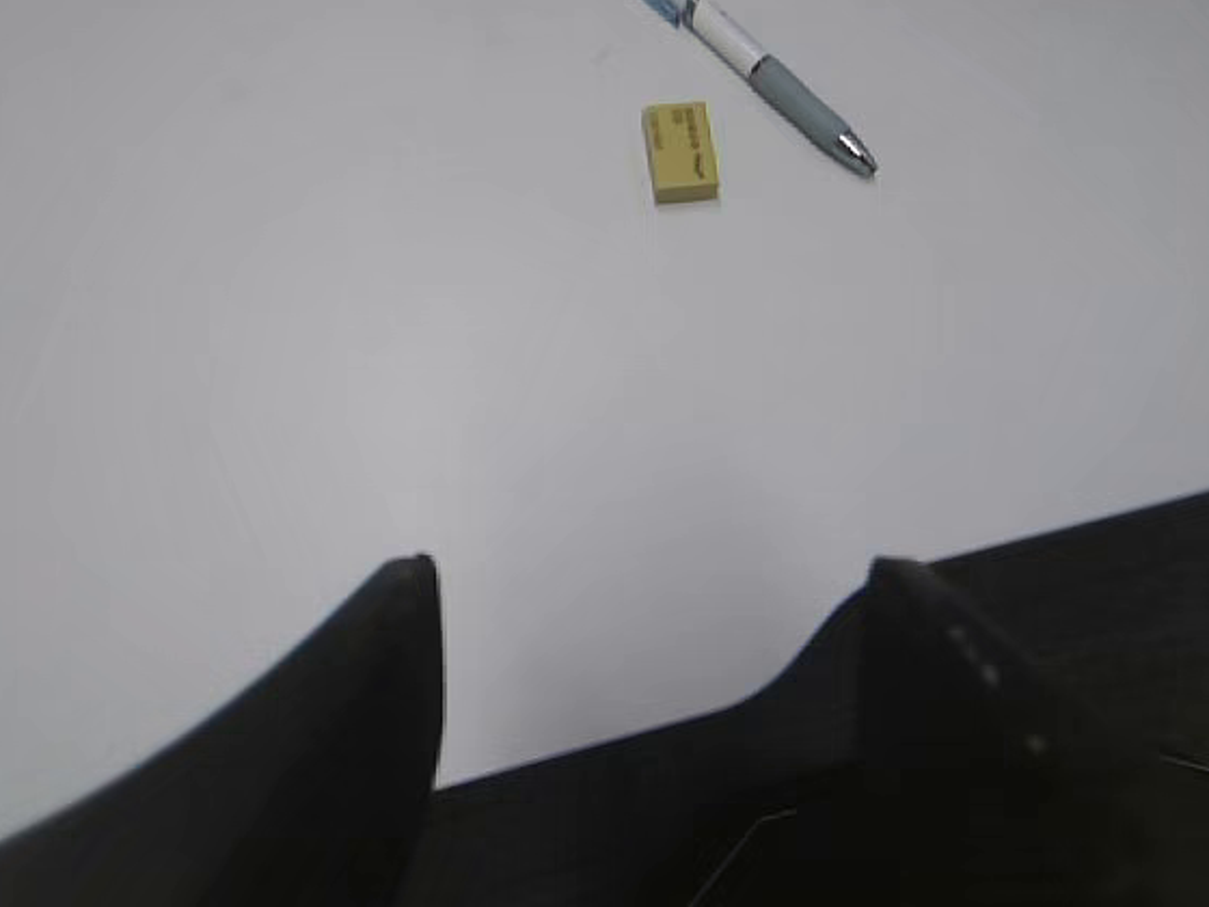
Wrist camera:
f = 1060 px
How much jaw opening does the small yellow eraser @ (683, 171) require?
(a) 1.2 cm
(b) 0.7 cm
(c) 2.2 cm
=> (c) 2.2 cm
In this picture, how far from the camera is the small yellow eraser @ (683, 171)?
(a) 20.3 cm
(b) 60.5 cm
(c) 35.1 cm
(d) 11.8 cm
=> (c) 35.1 cm
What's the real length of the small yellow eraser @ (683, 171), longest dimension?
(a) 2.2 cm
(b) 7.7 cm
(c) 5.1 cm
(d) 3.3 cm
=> (d) 3.3 cm
